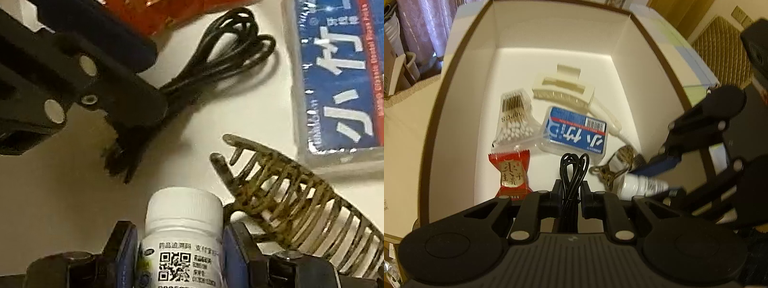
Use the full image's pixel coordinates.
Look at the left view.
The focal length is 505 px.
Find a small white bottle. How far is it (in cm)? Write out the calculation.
Location: (179, 267)
Endpoints: (140, 261), (221, 271)
Size in the image = √((221 − 140)² + (271 − 261)²) = 82 px
True size ≈ 2.0 cm
Depth = focal length × true size / size in the image = 505 × 2.0 / 82 = 12.3 cm
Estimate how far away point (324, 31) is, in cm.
19.6
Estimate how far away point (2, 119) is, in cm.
10.5
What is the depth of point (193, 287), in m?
0.113
